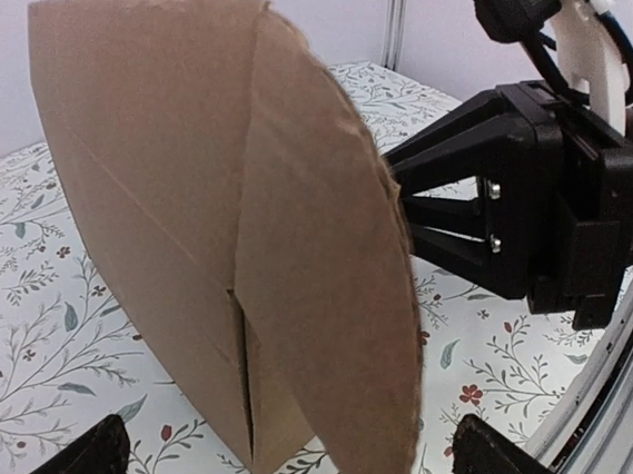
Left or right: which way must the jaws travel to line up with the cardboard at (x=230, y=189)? Left.
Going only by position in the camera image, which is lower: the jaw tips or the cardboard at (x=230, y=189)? The jaw tips.
